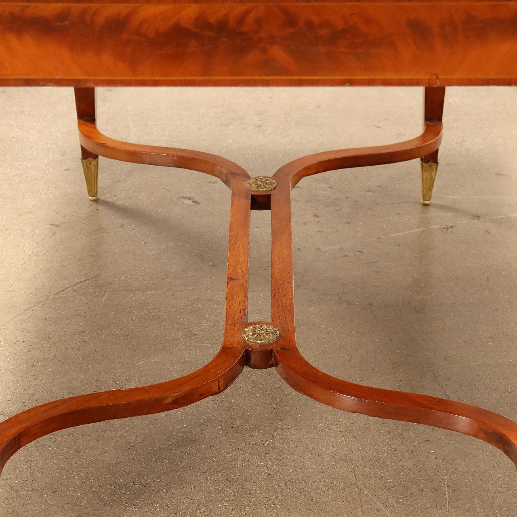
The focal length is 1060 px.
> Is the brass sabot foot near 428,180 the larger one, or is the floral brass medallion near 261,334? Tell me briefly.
The brass sabot foot is larger.
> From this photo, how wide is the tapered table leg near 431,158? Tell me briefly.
It measures about 0.06 meters.
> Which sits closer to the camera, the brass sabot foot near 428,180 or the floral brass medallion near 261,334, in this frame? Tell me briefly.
The floral brass medallion is closer to the camera.
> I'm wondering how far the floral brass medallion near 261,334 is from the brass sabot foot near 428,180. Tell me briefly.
Best guess: 0.76 meters.
